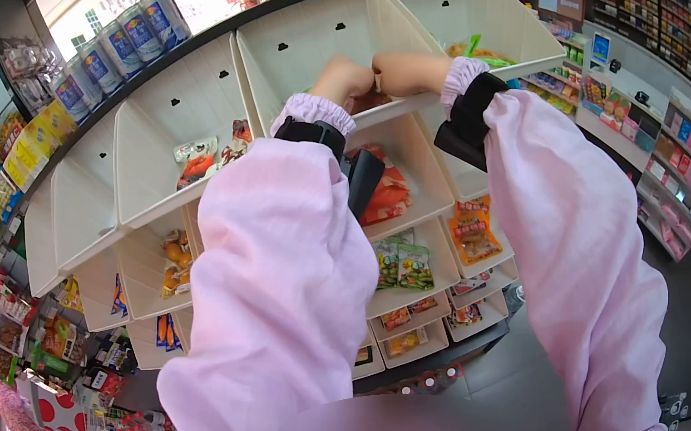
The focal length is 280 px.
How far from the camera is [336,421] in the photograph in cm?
13.1

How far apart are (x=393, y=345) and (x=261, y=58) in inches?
36.25

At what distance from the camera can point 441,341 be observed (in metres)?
0.84

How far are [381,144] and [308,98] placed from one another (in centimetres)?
41.9

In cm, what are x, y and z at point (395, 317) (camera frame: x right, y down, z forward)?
(14.3, 28.7, 74.8)

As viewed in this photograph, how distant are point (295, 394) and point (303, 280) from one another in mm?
70

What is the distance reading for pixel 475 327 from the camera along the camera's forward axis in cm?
86.8

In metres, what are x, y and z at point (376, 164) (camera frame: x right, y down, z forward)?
(0.028, -0.045, 0.246)

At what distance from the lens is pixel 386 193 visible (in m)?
0.48

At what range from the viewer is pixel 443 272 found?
1.882 feet

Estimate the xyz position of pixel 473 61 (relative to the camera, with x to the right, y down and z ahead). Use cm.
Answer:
(10.7, -12.7, 18.7)

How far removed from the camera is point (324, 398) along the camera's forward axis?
131mm

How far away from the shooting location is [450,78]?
7.38 inches

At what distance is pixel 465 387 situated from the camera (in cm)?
108.9

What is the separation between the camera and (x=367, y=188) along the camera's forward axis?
24.1cm
